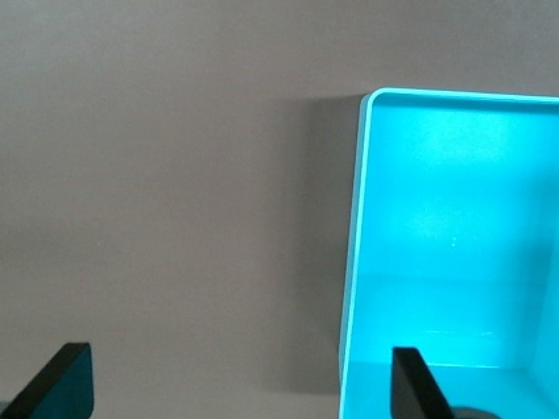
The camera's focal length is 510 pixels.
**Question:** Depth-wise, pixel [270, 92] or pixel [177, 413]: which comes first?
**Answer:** pixel [270, 92]

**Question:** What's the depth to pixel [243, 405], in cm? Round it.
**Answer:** 57 cm

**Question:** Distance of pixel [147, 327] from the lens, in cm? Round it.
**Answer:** 55 cm

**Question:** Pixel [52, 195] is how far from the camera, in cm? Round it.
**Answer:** 51 cm

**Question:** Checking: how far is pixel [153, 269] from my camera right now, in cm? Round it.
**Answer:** 53 cm

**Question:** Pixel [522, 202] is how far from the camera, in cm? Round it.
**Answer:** 51 cm

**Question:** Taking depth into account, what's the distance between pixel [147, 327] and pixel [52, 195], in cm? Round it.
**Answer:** 17 cm

